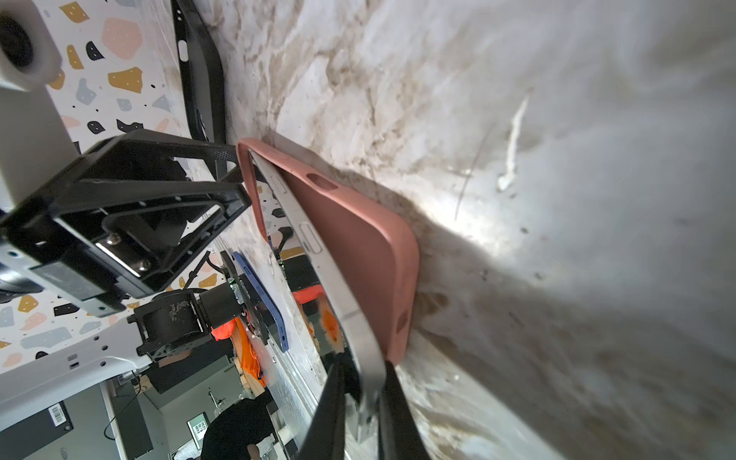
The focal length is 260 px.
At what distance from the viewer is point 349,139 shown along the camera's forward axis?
98 mm

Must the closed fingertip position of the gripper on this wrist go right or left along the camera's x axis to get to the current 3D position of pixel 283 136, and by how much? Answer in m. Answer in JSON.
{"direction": "left", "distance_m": 0.043}

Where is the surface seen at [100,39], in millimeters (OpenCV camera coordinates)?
(-456, -307, 446)

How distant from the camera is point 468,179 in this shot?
0.215 feet

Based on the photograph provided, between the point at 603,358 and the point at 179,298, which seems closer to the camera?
the point at 603,358

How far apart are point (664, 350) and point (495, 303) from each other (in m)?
0.03

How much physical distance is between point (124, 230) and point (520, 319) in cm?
18.2

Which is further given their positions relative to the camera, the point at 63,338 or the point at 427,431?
the point at 63,338

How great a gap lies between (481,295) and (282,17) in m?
0.12

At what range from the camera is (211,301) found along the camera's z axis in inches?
16.96

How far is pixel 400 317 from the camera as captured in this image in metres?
0.09

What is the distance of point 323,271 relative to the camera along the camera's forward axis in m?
0.09

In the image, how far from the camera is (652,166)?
0.04 m

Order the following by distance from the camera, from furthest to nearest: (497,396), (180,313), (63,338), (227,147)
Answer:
(63,338) > (180,313) > (227,147) > (497,396)

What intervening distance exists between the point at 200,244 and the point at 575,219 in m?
0.18

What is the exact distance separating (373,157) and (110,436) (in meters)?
1.11

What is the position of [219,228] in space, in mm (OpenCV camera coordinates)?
(-87, 0, 155)

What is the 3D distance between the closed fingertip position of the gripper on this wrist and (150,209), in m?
0.13

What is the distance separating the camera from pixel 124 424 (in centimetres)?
75.5

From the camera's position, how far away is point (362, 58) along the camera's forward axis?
0.262 feet

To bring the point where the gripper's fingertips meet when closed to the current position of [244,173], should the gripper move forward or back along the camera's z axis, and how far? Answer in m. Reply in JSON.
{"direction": "forward", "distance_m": 0.081}

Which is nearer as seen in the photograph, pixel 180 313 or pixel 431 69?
pixel 431 69

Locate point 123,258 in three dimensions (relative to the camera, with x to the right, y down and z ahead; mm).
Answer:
(-129, 15, 138)

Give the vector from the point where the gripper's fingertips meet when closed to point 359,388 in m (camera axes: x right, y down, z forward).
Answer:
(0.000, -0.007, -0.020)

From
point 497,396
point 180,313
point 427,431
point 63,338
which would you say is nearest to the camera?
point 497,396

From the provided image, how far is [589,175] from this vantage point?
4.7 cm
